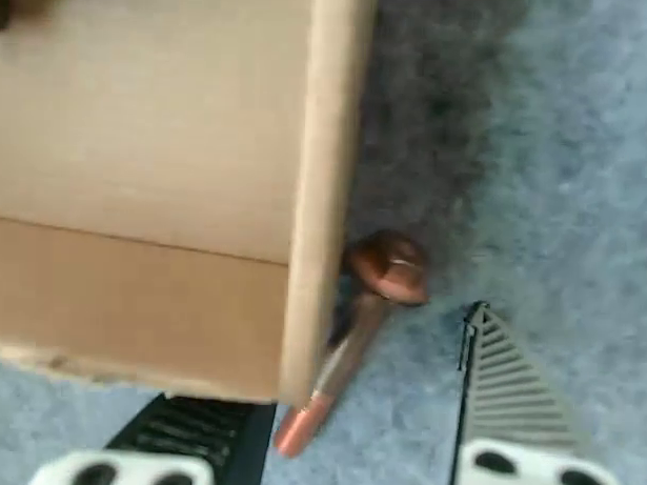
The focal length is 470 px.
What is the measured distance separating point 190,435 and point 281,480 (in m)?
0.074

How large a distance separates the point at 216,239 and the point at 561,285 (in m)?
0.083

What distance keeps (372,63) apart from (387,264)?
43mm

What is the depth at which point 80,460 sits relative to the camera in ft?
0.243

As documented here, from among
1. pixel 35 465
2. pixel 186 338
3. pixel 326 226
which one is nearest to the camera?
pixel 326 226

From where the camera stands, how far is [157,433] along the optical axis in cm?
8.3

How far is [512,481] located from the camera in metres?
0.070

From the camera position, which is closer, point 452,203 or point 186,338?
point 186,338

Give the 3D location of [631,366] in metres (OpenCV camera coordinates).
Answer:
(0.076, 0.031, 0.118)

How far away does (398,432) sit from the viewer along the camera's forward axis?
0.439ft

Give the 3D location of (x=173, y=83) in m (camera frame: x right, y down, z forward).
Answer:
(-0.033, -0.035, 0.104)

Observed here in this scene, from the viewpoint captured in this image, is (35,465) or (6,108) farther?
(35,465)

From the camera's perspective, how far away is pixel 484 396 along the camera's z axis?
0.289 ft

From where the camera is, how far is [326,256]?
6.7cm

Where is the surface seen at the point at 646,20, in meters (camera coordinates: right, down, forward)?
(0.063, -0.043, 0.092)

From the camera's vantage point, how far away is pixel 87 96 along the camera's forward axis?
10.8 centimetres

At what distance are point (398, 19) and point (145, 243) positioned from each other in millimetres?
78

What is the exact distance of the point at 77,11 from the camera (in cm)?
10.2

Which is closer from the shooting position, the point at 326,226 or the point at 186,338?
the point at 326,226

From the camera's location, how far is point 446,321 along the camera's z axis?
120 millimetres

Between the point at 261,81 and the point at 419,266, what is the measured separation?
0.173 feet

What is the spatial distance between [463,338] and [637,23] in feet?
0.254

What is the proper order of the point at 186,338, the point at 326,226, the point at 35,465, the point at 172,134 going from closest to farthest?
1. the point at 326,226
2. the point at 186,338
3. the point at 172,134
4. the point at 35,465
